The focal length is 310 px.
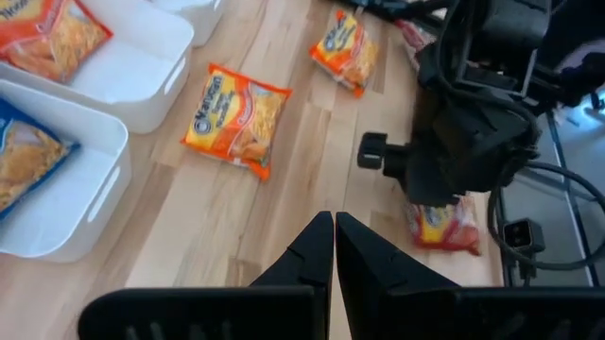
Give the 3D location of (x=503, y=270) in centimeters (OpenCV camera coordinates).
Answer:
(30.5, 15.0, 46.6)

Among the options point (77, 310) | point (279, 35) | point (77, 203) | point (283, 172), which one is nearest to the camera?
point (77, 310)

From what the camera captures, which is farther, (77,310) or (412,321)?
(77,310)

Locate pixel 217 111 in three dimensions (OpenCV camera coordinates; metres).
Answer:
(-0.110, -0.077, 0.386)

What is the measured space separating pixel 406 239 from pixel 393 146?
0.141m

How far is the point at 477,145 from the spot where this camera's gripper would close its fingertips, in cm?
18.8

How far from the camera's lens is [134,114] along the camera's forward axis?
0.334m

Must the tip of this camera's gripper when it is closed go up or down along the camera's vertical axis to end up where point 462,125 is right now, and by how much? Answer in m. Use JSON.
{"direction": "up", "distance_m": 0.059}

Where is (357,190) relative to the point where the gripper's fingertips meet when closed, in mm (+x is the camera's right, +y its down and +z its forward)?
(67, 7, 343)

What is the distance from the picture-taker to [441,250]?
17.70 inches

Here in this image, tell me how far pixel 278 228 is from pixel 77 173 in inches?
9.24

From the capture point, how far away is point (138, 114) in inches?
13.27

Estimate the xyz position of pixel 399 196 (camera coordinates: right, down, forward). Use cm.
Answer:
(14.5, 3.7, 47.1)

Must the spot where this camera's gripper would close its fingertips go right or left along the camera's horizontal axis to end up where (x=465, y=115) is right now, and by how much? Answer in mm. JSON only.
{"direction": "right", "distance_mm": 126}

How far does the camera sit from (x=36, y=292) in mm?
287

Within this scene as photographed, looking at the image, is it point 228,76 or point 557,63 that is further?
point 557,63

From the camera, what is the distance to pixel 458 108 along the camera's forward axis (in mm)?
264

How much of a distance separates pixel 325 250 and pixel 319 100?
17.75 inches

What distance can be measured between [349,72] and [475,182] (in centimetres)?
31.1

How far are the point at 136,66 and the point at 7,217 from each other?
0.233 m

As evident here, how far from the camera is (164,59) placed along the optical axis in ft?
1.420

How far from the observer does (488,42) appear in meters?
0.255

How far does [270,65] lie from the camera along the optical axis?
504 mm

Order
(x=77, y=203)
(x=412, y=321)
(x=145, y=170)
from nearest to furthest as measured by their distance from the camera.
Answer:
(x=412, y=321)
(x=77, y=203)
(x=145, y=170)

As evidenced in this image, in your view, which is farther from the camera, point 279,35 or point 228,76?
point 279,35

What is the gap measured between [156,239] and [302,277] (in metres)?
0.327

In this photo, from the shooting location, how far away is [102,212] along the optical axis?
295 millimetres
